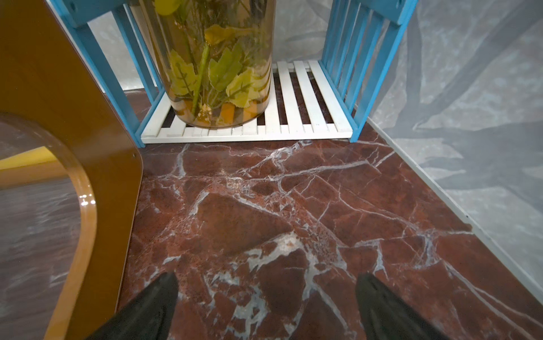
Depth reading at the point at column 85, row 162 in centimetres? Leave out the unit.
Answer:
14.0
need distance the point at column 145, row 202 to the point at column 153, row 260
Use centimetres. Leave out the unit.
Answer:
6.3
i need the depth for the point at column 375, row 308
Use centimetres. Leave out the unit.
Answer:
8.0
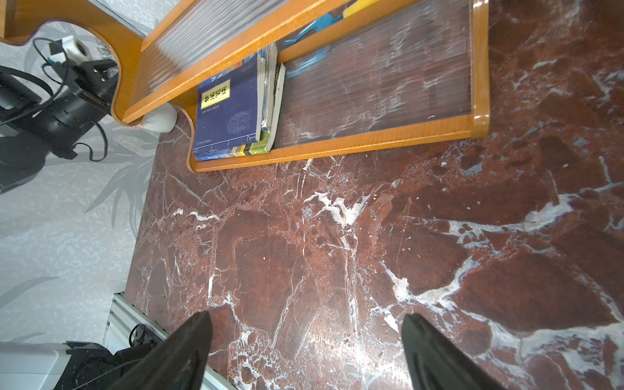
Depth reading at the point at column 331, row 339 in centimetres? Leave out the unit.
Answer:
25.9
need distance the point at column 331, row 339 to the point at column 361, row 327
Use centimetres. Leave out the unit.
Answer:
4.2
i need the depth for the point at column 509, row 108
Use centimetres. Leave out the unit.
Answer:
20.5
